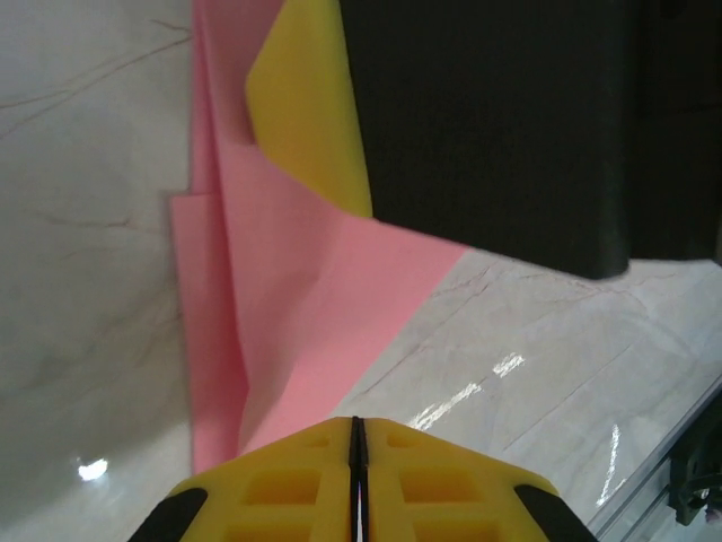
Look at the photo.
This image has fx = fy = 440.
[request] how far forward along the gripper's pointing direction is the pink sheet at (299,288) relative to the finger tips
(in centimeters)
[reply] 3 centimeters
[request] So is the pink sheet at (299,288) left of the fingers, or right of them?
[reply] left
